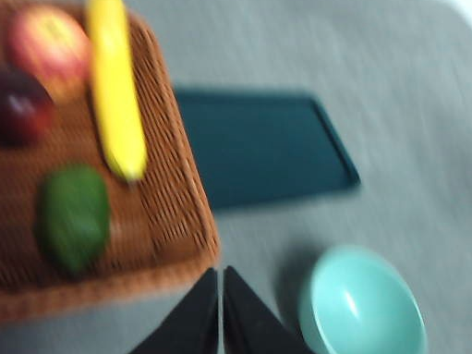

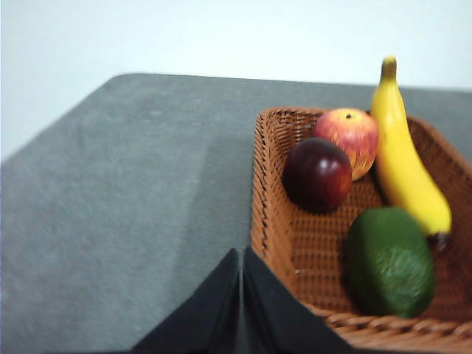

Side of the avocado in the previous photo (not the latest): left.
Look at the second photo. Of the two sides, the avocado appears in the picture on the right.
